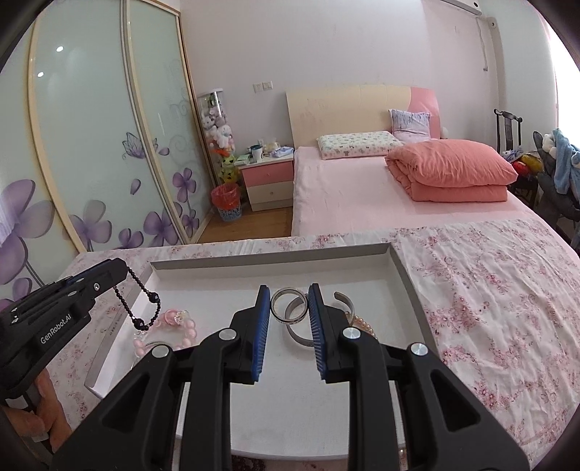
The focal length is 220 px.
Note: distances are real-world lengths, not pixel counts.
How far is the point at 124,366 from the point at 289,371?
0.191 m

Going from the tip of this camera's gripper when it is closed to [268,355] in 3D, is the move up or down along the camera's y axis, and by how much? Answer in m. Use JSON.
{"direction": "down", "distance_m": 0.074}

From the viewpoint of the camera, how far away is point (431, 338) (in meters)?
0.136

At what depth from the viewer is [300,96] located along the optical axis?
1685 millimetres

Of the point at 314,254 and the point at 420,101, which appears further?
the point at 420,101

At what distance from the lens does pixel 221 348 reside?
66 mm

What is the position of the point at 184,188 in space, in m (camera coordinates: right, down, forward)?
(-0.848, -0.376, 1.644)

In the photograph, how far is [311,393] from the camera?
147 millimetres

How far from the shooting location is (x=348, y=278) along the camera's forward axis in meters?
0.243

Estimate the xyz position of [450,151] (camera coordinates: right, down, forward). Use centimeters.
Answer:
(79.1, -40.9, 83.5)

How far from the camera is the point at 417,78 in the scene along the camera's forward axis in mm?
1498

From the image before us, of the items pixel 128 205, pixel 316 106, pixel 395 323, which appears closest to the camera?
pixel 395 323

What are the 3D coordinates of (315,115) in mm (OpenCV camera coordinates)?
(226, -1053, 1769)

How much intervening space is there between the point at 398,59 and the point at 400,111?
0.591 metres

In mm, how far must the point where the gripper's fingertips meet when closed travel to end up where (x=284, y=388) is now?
94

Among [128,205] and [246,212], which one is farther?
[246,212]

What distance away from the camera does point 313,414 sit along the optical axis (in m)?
0.131

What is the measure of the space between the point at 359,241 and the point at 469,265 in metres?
0.164

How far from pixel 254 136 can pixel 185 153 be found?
671 millimetres

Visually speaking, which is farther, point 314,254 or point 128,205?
point 128,205

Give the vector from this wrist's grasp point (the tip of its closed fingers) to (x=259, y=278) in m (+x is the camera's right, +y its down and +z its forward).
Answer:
(-0.038, 0.016, 0.134)

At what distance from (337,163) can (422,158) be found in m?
0.671

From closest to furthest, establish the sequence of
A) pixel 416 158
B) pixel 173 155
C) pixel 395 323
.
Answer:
pixel 395 323 → pixel 416 158 → pixel 173 155

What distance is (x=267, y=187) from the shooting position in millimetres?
1876

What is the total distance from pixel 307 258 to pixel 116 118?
140.3 cm

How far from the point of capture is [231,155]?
6.295 feet

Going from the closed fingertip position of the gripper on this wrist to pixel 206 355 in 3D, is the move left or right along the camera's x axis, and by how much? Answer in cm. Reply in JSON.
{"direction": "left", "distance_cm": 2.8}
